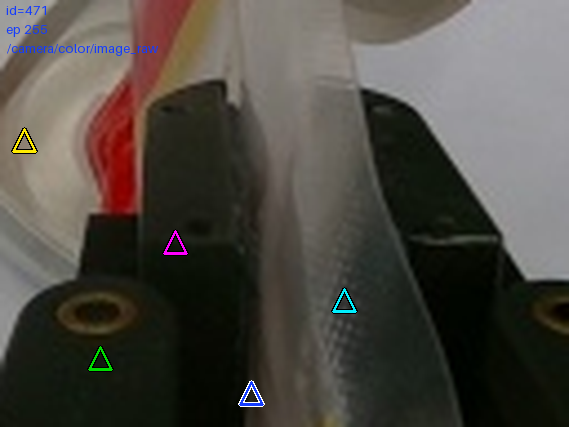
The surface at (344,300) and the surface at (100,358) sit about 20mm from each other.
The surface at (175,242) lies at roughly 83mm from the camera.
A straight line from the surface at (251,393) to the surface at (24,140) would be 161mm long.
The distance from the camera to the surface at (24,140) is 234mm.
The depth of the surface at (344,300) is 79mm.
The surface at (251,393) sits 89mm from the camera.
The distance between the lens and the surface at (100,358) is 71mm.
